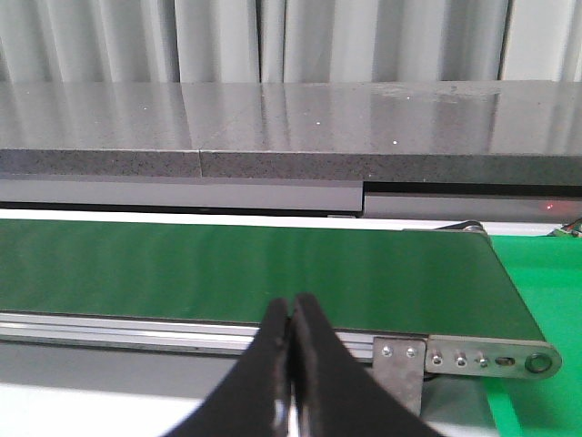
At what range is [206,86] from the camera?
1.171 metres

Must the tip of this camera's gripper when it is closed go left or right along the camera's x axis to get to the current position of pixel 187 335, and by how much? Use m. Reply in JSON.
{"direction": "left", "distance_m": 0.079}

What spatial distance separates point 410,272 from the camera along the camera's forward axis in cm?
36.6

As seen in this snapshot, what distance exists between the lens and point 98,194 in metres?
0.678

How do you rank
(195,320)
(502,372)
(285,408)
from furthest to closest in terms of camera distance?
1. (195,320)
2. (502,372)
3. (285,408)

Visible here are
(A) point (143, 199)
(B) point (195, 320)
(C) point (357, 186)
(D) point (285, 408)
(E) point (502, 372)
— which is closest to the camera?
(D) point (285, 408)

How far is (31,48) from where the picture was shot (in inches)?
50.23

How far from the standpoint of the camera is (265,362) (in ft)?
0.268

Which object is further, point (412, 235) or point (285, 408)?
point (412, 235)

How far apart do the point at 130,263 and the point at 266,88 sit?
82.3 centimetres

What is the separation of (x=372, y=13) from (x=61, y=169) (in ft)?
2.718

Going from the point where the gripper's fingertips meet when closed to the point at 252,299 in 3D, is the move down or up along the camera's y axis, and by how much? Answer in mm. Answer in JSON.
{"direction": "down", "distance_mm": 37}

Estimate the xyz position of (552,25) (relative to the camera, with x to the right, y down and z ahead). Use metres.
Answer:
(0.616, -0.438, 1.070)

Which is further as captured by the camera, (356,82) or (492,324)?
(356,82)

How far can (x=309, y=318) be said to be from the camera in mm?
99

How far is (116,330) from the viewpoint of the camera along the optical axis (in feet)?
1.094

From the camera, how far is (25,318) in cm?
34.1

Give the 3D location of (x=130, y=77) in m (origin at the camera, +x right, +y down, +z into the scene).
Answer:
(-0.469, -0.375, 1.281)

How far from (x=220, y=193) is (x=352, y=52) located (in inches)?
27.34

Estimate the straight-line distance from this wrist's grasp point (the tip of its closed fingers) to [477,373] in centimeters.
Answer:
22.3

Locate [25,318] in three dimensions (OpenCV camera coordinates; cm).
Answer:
(-20.4, 8.3, 34.1)

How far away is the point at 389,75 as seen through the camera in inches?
47.44

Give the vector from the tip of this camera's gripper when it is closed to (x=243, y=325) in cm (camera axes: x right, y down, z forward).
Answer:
(-3.7, 5.1, 20.0)

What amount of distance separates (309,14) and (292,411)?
1.177 m

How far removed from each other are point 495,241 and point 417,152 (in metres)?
0.156

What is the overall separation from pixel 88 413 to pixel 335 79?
1.034 metres

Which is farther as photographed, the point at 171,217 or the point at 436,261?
the point at 171,217
